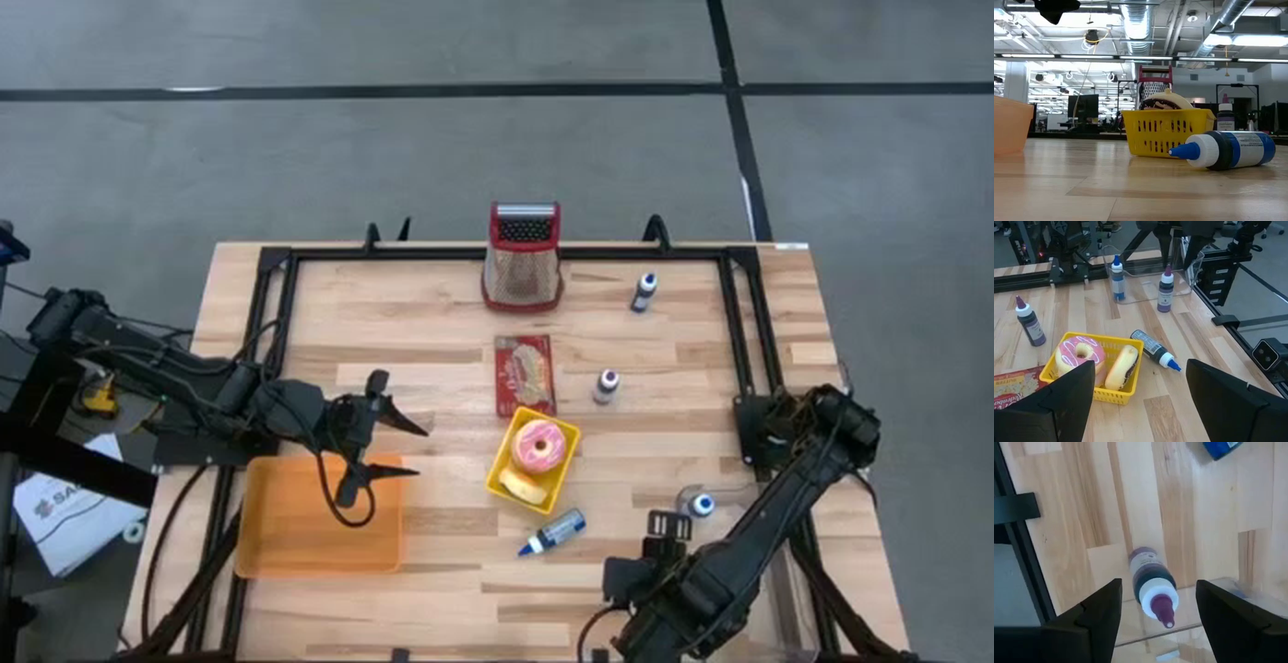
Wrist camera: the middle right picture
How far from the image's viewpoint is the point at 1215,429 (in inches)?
3.23

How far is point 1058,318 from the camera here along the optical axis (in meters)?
0.504

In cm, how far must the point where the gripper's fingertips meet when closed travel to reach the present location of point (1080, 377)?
4.0

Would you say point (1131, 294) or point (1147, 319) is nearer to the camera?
point (1147, 319)

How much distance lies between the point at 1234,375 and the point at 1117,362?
0.755 ft

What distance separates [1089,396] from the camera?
0.298 feet

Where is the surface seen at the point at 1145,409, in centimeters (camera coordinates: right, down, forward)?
(0.6, 12.9, 32.9)

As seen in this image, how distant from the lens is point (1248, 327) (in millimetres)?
1797

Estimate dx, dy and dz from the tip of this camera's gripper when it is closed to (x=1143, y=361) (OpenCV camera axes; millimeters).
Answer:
(2, 40, 295)

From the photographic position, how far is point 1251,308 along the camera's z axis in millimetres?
2010

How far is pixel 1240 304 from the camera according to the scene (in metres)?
2.065

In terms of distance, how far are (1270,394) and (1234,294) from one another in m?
2.363

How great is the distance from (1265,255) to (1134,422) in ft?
11.247

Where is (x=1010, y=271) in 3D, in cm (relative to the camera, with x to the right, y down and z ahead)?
(-48.3, -22.5, 69.7)

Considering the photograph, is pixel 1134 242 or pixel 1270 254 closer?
pixel 1134 242

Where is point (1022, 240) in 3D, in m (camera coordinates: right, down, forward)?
(-1.338, -1.022, 2.130)

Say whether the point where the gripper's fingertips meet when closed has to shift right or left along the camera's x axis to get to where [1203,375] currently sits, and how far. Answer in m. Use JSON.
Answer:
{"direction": "right", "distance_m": 0.026}

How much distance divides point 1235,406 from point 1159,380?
12.19 inches

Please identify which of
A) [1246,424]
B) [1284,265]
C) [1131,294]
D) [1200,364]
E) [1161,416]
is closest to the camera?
[1246,424]

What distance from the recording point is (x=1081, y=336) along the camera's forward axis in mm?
369

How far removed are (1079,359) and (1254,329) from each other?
5.947ft

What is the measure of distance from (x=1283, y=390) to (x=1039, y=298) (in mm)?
625

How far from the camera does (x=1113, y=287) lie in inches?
20.87

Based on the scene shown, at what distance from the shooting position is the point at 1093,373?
97 millimetres

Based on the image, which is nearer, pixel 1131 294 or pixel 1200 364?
pixel 1200 364

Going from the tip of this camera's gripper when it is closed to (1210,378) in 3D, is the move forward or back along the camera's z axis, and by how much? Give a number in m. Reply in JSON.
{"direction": "back", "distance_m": 0.026}

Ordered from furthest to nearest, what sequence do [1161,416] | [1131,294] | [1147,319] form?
1. [1131,294]
2. [1147,319]
3. [1161,416]
